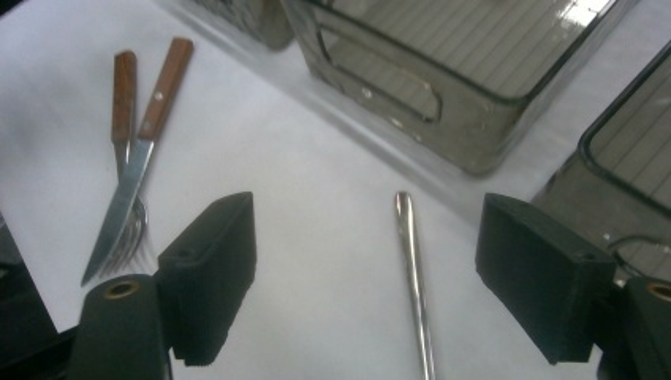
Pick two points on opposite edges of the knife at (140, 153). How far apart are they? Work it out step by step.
Actual size ≈ 19.3 cm
Endpoints: (94, 275), (184, 40)
Size in the image = √((184 - 94)² + (275 - 40)²) = 252 px
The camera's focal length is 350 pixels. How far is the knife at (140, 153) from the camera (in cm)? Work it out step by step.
Distance from the camera = focal length · actual size / size in the image = 350 · 19.3 / 252 = 26.8 cm
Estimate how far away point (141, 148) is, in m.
0.251
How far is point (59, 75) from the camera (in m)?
0.316
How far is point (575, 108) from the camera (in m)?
0.204
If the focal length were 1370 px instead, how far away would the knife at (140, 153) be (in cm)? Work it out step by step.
Distance from the camera = focal length · actual size / size in the image = 1370 · 19.3 / 252 = 104.9 cm
